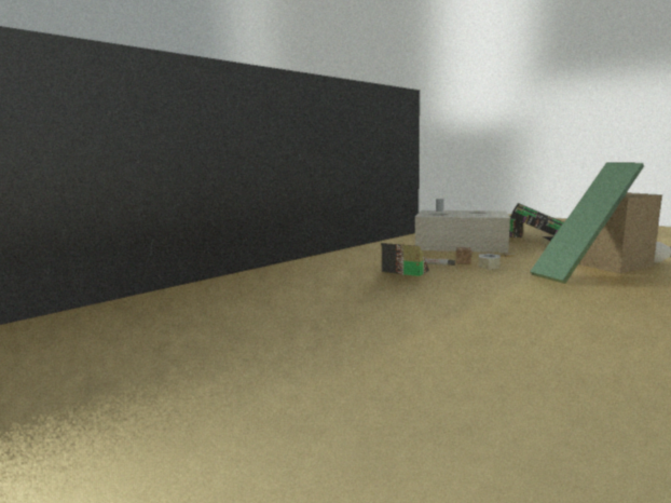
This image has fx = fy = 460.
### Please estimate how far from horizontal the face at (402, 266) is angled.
approx. 90 deg

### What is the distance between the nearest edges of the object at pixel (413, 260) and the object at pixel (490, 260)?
approx. 7.9 centimeters

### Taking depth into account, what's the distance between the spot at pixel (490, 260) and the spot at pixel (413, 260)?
approx. 12.4 centimeters

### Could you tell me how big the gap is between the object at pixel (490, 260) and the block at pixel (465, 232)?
approx. 9.5 centimeters

